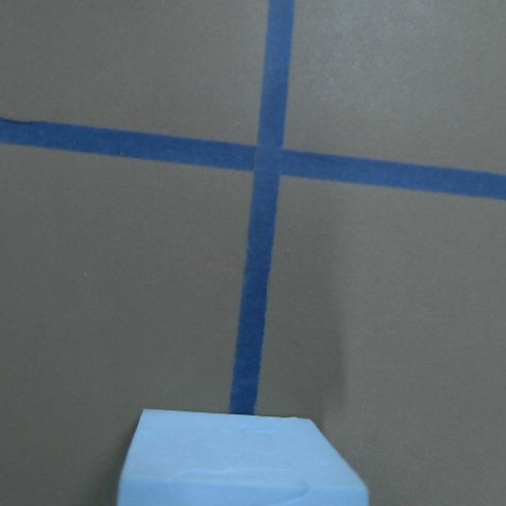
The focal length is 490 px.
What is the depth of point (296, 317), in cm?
18.2
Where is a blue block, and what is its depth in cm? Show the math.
Position in the image: (190, 459)
Edge pixels: (127, 458), (341, 458)
Size in the image = 341 - 127 = 214 px
Physical size ≈ 6.1 cm
Depth = focal length * physical size / size in the image = 490 * 6.1 / 214 = 14.0 cm
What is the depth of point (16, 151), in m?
0.18
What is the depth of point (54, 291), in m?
0.18
